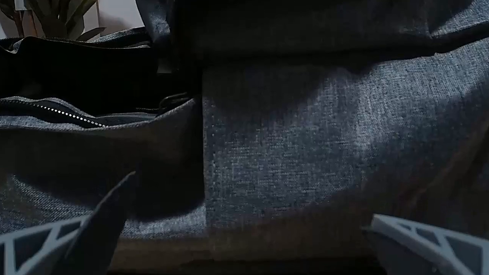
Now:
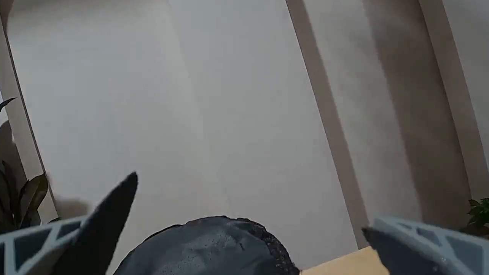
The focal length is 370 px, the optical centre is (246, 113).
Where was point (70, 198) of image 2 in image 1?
[114, 17]
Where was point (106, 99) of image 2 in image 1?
out of view
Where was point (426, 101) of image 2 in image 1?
hidden
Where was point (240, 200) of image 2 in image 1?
hidden
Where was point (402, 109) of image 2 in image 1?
hidden
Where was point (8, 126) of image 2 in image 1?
out of view
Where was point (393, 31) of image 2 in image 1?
out of view
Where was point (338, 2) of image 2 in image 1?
out of view
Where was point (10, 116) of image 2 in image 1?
out of view
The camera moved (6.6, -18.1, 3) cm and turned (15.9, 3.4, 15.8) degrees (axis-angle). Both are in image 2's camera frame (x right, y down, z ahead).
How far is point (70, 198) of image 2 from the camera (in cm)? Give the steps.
In image 1: (114, 17)
Lens distortion: too large to triangulate
Depth ≈ 168.9 cm
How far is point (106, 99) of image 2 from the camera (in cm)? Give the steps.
In image 1: out of view, so can't triangulate
Depth ≈ 171.6 cm
